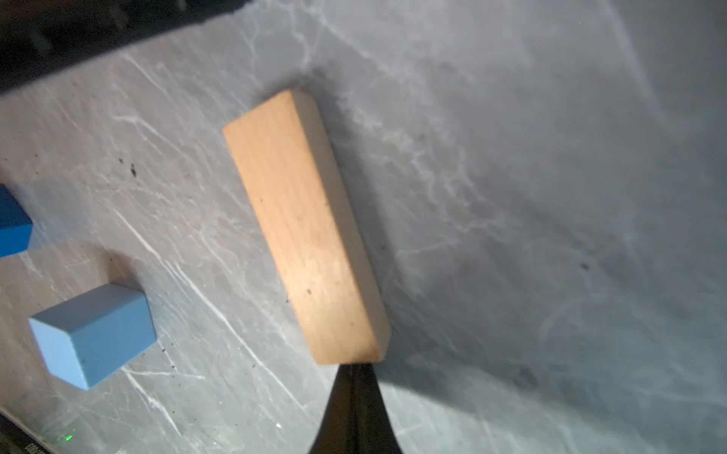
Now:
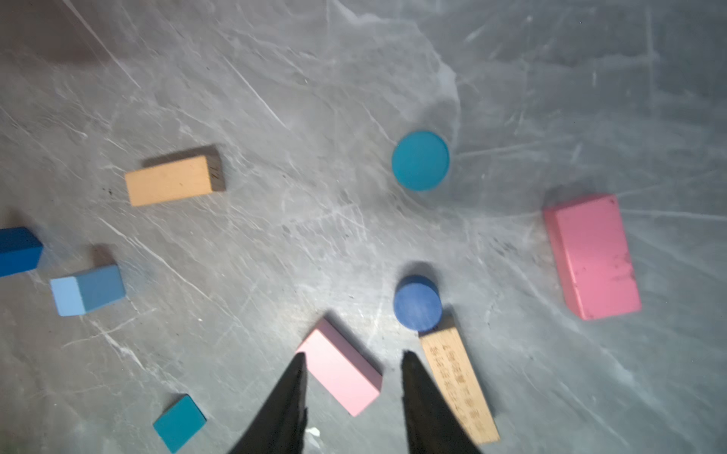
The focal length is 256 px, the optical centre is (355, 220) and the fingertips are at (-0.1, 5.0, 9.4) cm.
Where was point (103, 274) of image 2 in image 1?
[123, 315]
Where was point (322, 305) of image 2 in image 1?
out of view
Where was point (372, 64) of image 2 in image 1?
out of view
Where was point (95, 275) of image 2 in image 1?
[109, 320]
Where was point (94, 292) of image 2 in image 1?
[107, 349]
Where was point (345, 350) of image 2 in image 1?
out of view
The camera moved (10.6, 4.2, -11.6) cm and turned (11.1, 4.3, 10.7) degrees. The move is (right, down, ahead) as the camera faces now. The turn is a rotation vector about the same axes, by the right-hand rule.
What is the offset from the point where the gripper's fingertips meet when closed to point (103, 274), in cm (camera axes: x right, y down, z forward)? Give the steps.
Same point in image 1: (123, 315)
Lens distortion: small
With the camera's turn undone = (123, 315) rotated by (-11.1, -4.3, -10.7) degrees = (85, 442)
Disparity in y = 442 - 274 = 168 px
Pixels from centre = 442 - 220 = 222 px
Depth = (focal length * move down - pixels from centre * move ahead) / disparity = (256 * 4.2 - 222 * (-11.6)) / 168 = (1075.2 - (-2575.2)) / 168 = 3650.4 / 168 = 21.7 cm
Right of the camera: about -21.5 cm
Down from the camera: about 4.4 cm
Offset = (right, down, depth) - fingertips = (-21.5, 4.4, 21.7) - (-0.1, 5.0, 9.4) = (-21.4, -0.6, 12.3) cm
Between the fingers? no
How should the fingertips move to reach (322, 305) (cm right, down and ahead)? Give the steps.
Same point in image 1: out of view, so can't triangulate
Depth by eye: about 19.1 cm
Right of the camera: about -2.5 cm
Down from the camera: about 5.9 cm
Offset = (right, down, depth) - fingertips = (-2.5, 5.9, 19.1) - (-0.1, 5.0, 9.4) = (-2.4, 0.9, 9.7) cm
Between the fingers? no
